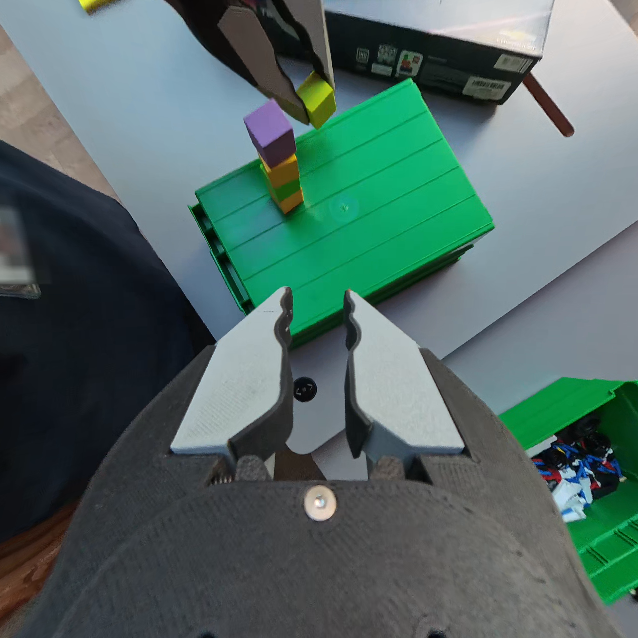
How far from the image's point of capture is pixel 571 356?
1.426 feet

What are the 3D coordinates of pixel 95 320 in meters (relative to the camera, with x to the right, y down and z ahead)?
(-0.211, 0.001, 0.253)

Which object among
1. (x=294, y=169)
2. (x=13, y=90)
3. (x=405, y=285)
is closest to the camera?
(x=294, y=169)

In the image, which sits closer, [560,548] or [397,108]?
[560,548]

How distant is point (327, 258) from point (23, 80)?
74.05 inches

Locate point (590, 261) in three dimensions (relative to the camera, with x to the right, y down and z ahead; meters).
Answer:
(0.442, -0.093, 0.436)

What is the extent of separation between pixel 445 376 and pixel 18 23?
743mm

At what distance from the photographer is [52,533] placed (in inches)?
14.09

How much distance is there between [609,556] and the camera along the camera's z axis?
35.8cm

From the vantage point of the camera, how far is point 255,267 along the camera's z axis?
0.280 meters

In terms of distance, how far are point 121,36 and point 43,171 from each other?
295 millimetres

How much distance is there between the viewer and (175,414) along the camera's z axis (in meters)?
0.070

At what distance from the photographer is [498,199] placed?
1.266 feet

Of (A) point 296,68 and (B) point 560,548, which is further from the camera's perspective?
(A) point 296,68

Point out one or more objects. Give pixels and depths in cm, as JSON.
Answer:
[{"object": "dark navy garment", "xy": [86, 310], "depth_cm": 24.7}, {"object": "silver cross-head screw", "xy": [320, 503], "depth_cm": 5.2}]

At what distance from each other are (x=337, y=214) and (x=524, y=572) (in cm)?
28.2

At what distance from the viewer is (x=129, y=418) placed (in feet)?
0.914

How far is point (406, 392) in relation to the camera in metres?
0.077
